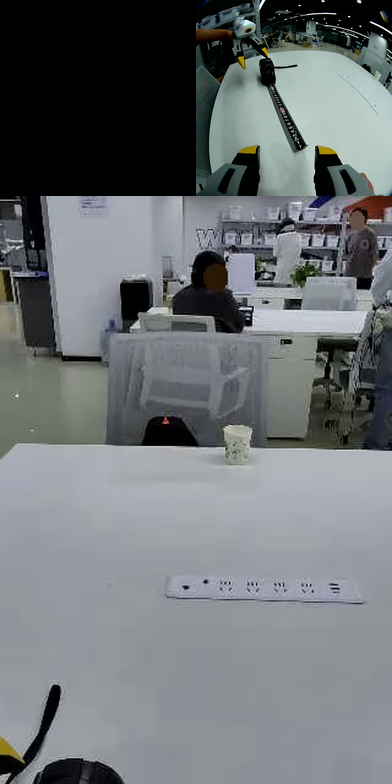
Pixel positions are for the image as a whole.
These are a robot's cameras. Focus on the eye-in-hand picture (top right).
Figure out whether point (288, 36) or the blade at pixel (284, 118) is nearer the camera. blade at pixel (284, 118)
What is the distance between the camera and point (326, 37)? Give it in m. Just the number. 4.362
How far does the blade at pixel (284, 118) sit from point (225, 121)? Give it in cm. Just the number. 16.9
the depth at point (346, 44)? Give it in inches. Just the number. 161.5
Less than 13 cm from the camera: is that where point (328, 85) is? No.
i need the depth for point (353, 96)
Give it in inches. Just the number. 11.5
